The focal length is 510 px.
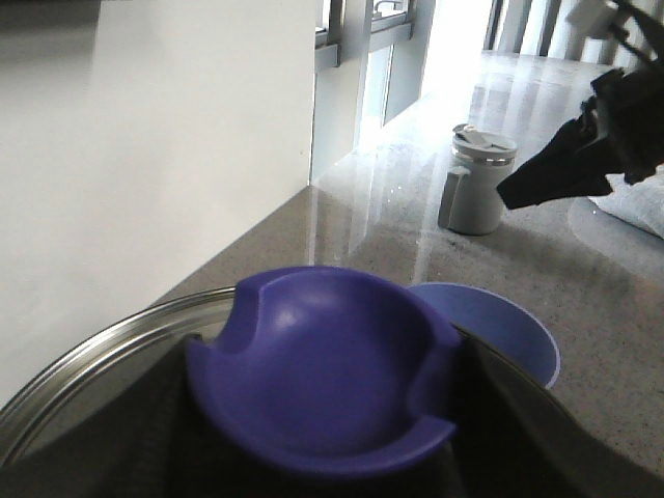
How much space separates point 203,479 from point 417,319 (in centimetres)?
5.5

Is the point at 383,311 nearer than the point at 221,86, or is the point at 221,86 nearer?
the point at 383,311

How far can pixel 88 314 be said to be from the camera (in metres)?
0.44

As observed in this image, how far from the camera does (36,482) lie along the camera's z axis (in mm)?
61

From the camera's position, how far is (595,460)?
70mm

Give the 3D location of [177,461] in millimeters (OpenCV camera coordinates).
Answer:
(-28, 42, 93)

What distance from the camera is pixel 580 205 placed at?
814 millimetres

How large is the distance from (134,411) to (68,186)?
35.6cm

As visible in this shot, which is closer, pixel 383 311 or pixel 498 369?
pixel 498 369

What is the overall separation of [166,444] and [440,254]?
1.943 ft

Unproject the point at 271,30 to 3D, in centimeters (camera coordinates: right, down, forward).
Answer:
(-7.1, -22.9, 59.6)

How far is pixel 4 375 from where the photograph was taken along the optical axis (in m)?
0.38

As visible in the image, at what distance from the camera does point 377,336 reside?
119mm

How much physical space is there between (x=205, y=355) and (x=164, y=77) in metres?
0.41

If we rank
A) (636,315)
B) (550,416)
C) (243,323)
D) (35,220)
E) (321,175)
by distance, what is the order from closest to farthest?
(550,416)
(243,323)
(35,220)
(636,315)
(321,175)

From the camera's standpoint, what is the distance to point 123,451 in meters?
0.07

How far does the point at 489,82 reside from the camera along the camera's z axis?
5.241 feet

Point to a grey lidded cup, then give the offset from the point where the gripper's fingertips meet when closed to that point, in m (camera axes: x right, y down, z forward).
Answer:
(475,181), offset (0.187, -0.095, 0.550)
